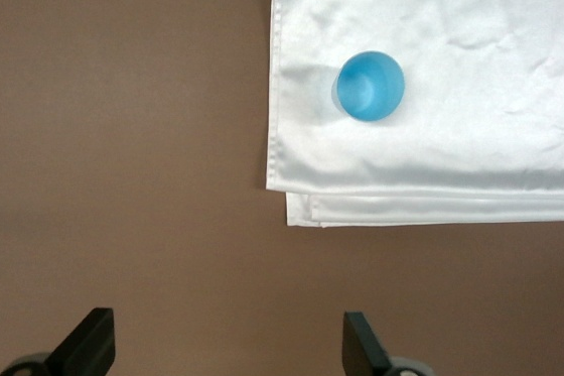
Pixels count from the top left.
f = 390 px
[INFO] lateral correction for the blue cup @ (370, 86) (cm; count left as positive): -15.9
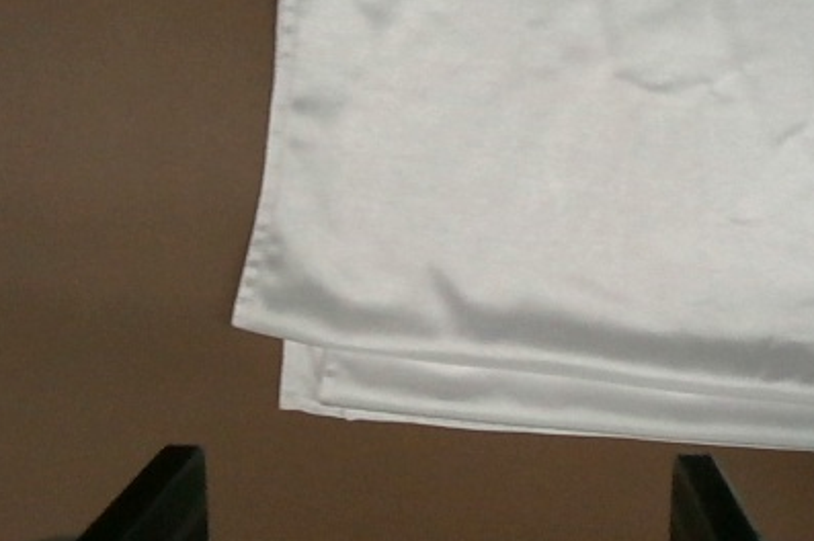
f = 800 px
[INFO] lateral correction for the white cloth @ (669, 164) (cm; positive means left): -12.7
